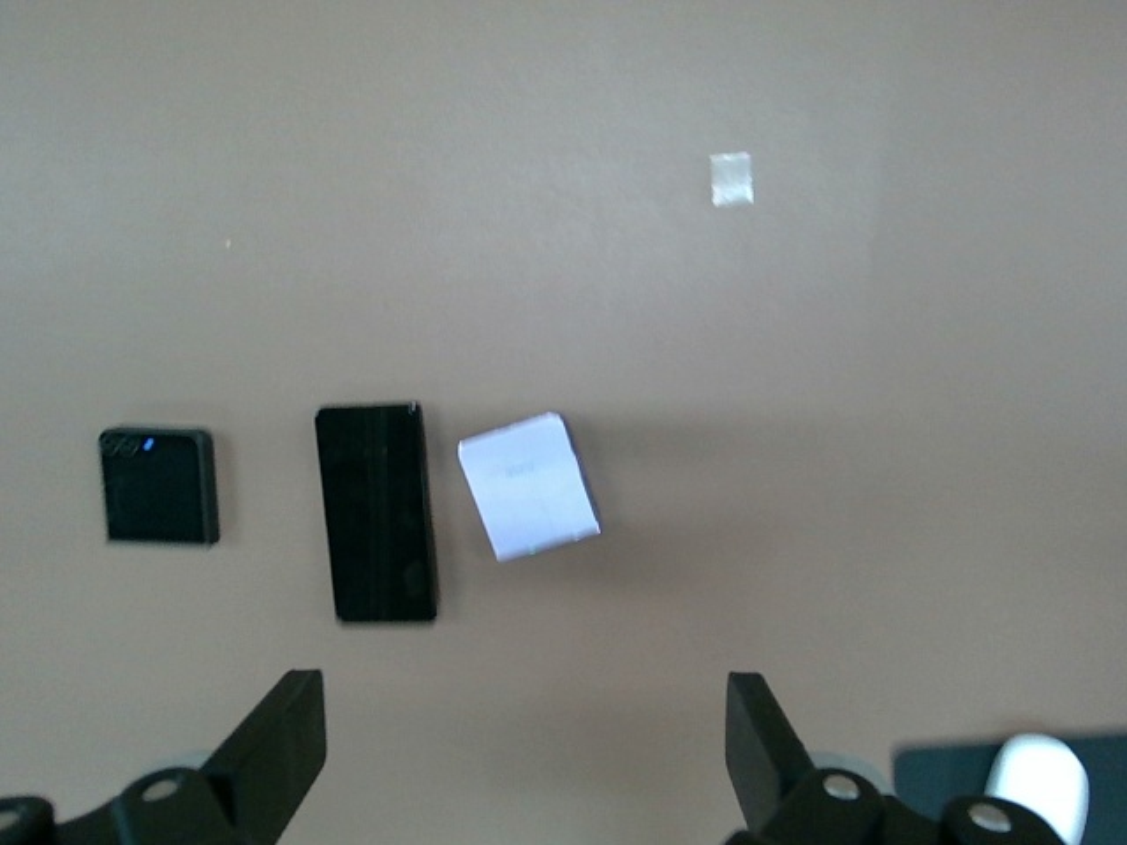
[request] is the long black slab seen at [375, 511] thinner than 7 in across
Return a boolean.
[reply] true
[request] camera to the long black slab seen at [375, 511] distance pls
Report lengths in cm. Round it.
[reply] around 46 cm
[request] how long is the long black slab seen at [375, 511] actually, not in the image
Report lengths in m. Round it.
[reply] around 0.15 m
